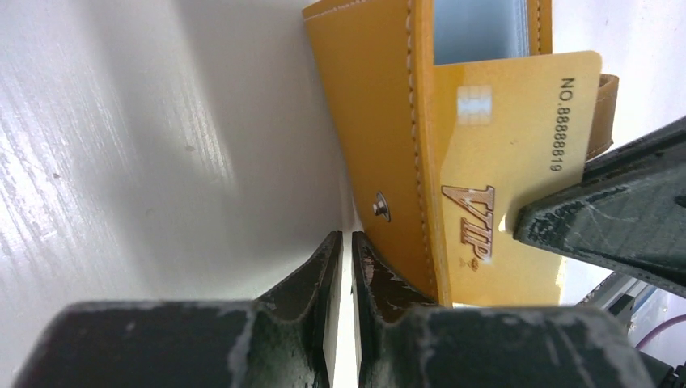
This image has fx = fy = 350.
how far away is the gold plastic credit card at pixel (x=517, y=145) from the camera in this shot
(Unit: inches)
The camera is 3.7in from the gold plastic credit card at pixel (x=517, y=145).
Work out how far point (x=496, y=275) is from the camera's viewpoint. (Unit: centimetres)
Point (x=496, y=275) sits about 11.3cm away.
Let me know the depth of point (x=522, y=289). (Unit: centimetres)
11.3cm or so.
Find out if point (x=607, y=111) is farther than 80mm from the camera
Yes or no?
Yes
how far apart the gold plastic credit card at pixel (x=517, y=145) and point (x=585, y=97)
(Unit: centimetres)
Around 1.9cm.
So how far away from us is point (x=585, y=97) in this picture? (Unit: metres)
It's 0.084m away.
